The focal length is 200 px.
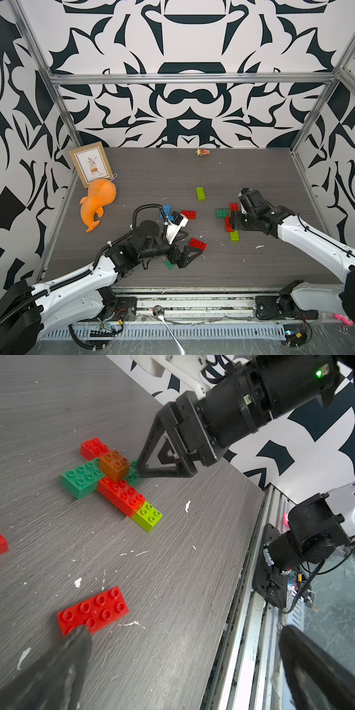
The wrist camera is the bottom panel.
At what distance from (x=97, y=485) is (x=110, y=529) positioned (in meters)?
0.067

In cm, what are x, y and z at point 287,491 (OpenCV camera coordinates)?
(37.1, -13.0, 65.9)

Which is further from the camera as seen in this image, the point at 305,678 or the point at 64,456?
the point at 64,456

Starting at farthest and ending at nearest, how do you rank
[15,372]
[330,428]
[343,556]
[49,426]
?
[343,556] → [330,428] → [15,372] → [49,426]

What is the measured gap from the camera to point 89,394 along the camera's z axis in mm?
462

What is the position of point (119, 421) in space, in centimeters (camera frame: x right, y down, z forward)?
(-13.4, -24.1, 45.7)

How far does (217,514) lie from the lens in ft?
1.449

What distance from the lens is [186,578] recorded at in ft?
1.025

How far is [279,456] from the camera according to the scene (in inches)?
23.99

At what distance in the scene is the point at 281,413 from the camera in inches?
7.54

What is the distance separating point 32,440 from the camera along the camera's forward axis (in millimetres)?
314

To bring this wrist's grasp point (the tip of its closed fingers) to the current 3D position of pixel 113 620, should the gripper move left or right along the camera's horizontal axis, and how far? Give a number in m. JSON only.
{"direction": "left", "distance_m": 0.070}

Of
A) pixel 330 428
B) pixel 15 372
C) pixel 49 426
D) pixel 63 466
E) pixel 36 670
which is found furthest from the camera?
pixel 330 428

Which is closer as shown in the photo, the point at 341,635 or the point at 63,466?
the point at 63,466

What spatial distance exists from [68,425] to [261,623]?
48.4 cm

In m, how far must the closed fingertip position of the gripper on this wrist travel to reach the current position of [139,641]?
0.162

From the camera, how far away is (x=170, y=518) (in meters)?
0.365

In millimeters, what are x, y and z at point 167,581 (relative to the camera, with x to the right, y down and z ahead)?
(-14, 67, 293)

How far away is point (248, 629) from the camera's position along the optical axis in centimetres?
31.5

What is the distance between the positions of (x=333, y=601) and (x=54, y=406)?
71.8 cm

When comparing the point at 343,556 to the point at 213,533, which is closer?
the point at 213,533

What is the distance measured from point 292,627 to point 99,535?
25.3 centimetres

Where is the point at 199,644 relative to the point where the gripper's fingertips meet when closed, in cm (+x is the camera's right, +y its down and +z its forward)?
(2.8, 9.1, 17.0)

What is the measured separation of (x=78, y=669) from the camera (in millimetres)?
90

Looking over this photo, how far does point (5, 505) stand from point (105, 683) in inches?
8.77

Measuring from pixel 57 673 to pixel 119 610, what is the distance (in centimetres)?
14.7

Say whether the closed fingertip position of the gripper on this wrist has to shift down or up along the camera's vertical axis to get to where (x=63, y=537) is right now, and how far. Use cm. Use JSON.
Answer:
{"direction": "up", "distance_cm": 4.2}
